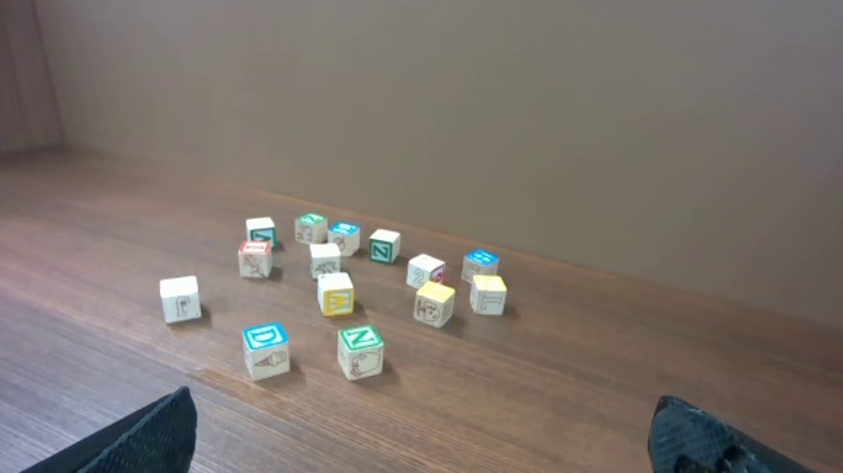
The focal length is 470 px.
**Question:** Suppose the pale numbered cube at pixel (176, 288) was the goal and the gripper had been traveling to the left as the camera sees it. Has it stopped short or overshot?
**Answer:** Stopped short.

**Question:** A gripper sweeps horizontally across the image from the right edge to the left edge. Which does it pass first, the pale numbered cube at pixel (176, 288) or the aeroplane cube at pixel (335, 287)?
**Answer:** The aeroplane cube.

